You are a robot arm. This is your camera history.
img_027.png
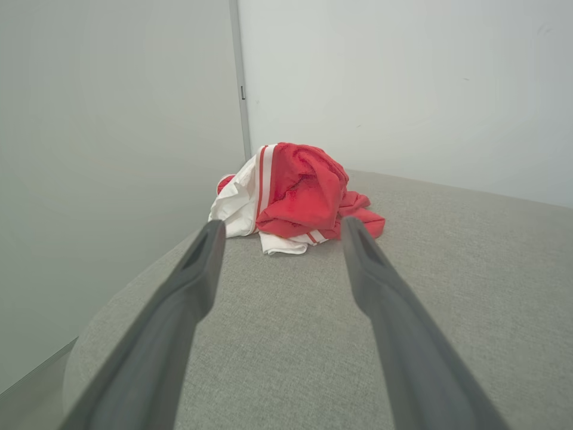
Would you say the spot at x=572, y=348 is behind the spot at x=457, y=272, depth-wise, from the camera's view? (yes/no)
no
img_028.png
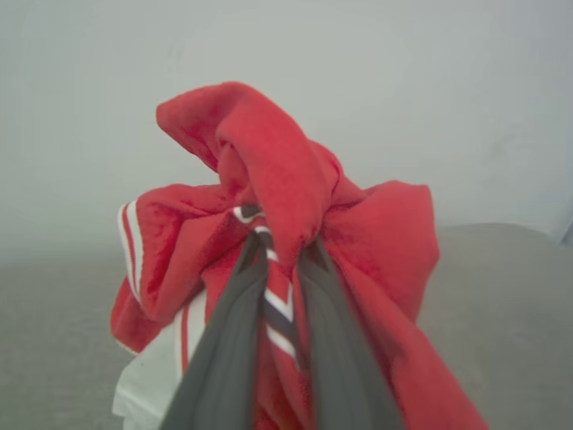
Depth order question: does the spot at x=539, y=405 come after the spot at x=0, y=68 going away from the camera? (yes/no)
no
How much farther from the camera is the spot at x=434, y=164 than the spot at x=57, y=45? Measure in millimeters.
241 millimeters
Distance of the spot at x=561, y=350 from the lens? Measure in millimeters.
319 millimeters
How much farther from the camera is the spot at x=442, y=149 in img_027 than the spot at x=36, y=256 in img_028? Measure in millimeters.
88 millimeters
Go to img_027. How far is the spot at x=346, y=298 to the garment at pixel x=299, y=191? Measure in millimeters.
118 millimeters
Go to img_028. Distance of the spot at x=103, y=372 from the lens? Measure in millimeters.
262 millimeters
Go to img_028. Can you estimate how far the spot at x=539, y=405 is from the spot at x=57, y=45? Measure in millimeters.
713 millimeters
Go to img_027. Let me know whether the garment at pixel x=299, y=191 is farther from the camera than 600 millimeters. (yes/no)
no
